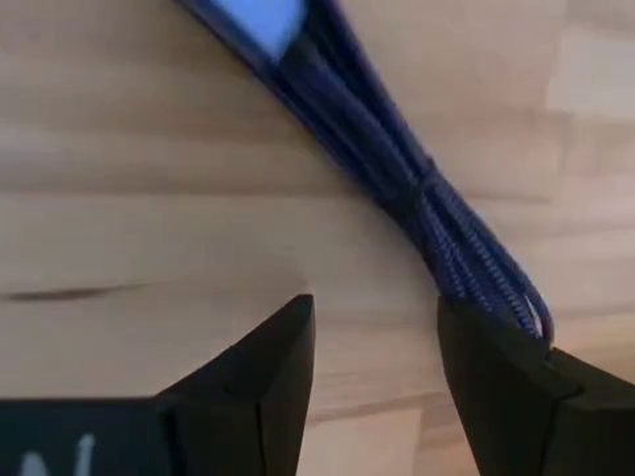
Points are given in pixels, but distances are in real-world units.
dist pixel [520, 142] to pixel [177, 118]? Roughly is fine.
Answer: The straight-line distance between pixel [520, 142] and pixel [177, 118] is 93 millimetres.
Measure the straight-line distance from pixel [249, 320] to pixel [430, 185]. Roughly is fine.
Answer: Measured in 3D, the distance from pixel [249, 320] to pixel [430, 185] is 59 millimetres.
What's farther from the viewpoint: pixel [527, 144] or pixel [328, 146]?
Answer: Checking pixel [527, 144] against pixel [328, 146], the farther from the camera turns out to be pixel [527, 144].
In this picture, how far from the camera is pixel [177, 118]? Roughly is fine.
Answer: Measured from the camera, pixel [177, 118] is 92 millimetres away.
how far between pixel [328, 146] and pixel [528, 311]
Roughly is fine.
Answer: From pixel [328, 146] to pixel [528, 311] it is 77 millimetres.
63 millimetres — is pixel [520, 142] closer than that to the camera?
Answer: No
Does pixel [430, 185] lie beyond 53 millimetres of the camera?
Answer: Yes
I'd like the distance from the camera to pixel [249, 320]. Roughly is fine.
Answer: Looking through the camera, pixel [249, 320] is about 114 millimetres away.
